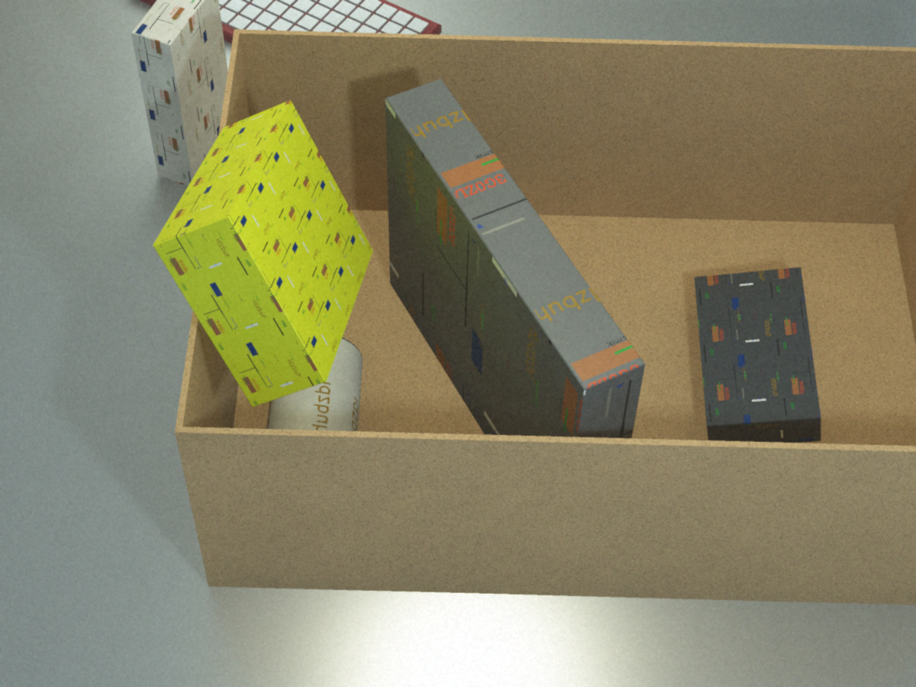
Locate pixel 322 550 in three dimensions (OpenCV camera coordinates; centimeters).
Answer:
(-10.3, 15.7, 125.5)

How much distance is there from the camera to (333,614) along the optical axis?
4.236ft

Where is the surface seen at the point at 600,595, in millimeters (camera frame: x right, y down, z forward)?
(112, 199, 1303)

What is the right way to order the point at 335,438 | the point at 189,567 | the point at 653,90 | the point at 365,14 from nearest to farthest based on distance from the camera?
the point at 335,438, the point at 189,567, the point at 653,90, the point at 365,14

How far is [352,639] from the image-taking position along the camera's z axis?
1.279 m

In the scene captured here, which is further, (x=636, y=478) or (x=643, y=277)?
(x=643, y=277)

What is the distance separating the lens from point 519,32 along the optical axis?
168.9cm

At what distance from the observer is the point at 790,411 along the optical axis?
1350 mm

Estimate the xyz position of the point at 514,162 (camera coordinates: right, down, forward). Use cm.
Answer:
(5.0, -16.2, 148.2)

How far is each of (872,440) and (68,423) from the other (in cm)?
67.9

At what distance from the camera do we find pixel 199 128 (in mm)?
1522

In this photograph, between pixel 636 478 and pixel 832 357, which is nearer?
pixel 636 478

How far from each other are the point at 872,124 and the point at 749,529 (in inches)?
16.50

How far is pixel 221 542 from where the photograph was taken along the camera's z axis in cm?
124.7

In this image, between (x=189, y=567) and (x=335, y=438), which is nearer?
(x=335, y=438)

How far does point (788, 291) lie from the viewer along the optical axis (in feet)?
4.668

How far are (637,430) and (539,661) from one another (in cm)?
23.0

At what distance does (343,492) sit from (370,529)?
5.4cm

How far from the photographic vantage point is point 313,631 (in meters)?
1.282

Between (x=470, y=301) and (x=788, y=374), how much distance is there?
0.929ft

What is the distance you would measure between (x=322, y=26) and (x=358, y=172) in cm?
24.0

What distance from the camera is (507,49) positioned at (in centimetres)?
137.3

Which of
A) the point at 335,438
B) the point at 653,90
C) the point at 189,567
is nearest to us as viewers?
the point at 335,438
